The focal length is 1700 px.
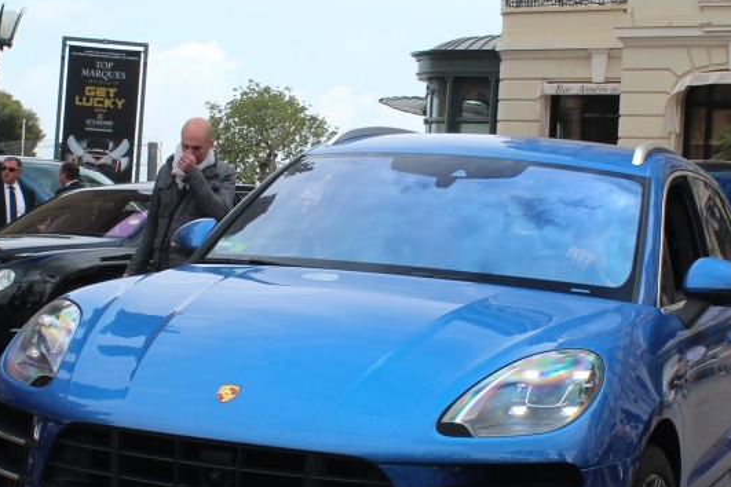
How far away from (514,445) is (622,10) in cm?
3667

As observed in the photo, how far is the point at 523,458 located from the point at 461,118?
49.7 m

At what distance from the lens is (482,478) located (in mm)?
4224

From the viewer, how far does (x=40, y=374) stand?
15.4 ft

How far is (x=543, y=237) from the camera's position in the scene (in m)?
5.61

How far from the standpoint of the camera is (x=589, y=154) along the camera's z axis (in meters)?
6.21

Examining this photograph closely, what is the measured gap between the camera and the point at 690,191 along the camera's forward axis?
6451 mm

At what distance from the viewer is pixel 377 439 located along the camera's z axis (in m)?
4.19

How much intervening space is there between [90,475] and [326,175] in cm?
203

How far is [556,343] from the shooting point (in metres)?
4.64

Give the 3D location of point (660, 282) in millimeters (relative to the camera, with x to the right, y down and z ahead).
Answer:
(956, 128, 5530)

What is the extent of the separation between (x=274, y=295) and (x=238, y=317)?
10.2 inches

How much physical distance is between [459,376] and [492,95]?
159ft

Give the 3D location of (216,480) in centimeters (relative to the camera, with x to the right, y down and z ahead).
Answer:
(-37, 59, 424)

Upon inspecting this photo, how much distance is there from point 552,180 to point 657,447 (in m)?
1.35

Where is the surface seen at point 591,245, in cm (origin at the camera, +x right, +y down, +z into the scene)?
(74, 1, 557)

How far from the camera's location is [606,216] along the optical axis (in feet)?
18.8

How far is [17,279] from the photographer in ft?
39.3
